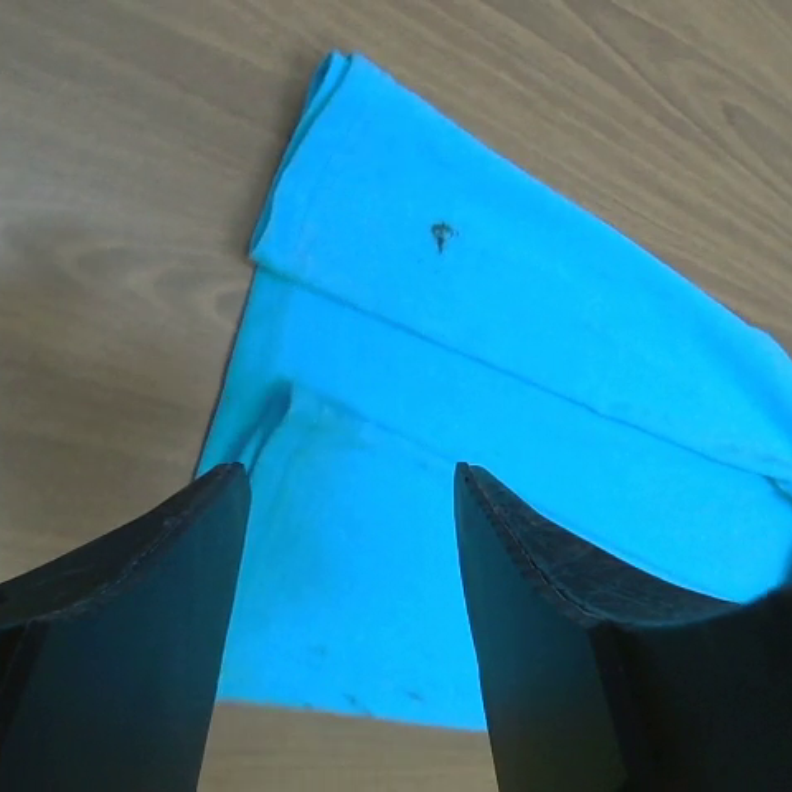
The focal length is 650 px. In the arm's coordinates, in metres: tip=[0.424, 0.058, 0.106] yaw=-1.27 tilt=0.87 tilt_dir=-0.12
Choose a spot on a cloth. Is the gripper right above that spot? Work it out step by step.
Cloth: pixel (443, 317)
Spot straight below the gripper: (248, 425)
Error right in the picture ≈ 0.080 m
Error up in the picture ≈ 0.038 m
Picture right, in the arm's axes = (cos(yaw), sin(yaw)) = (cos(-1.27), sin(-1.27)) = (0.296, -0.955)
Picture up, in the arm's axes = (-sin(yaw), cos(yaw)) = (0.955, 0.296)
Move = error right × picture right + error up × picture up = 0.080 × (0.296, -0.955) + 0.038 × (0.955, 0.296) = (0.060, -0.065) m
Target = tip + move = (0.424, 0.058) + (0.060, -0.065) = (0.484, -0.007) m
Length of the move = √(0.060² + (-0.065)²) = 0.088 m
Lined up (within 0.02 m)? 0.088 ≥ 0.02, so no
